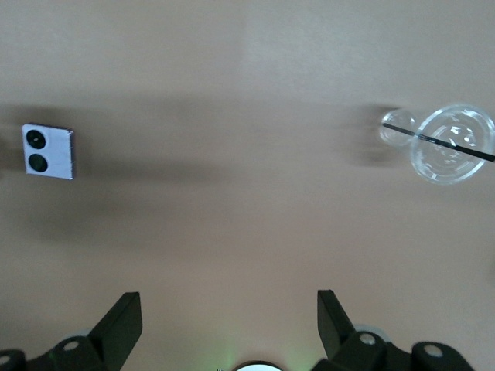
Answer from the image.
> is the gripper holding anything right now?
No, nothing
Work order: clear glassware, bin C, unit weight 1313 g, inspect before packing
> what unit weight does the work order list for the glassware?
The work order lists a unit weight of 1313 g.
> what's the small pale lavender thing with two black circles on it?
It looks like a folded flip phone with two camera lenses.
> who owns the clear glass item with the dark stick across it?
Can't tell who owns it from the photo.
